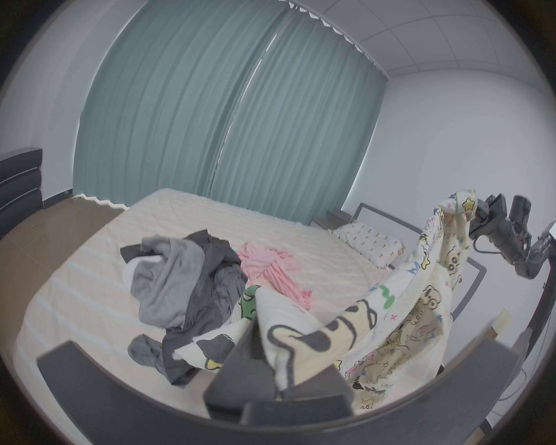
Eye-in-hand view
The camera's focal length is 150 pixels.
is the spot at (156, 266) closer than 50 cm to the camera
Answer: yes
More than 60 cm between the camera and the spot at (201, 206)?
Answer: yes
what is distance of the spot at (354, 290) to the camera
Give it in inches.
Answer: Roughly 24.7 in.
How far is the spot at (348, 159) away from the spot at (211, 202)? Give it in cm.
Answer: 168.9 cm
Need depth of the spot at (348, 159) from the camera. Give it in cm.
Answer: Looks like 172.4 cm.
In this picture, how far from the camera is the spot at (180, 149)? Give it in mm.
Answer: The depth is 1111 mm.
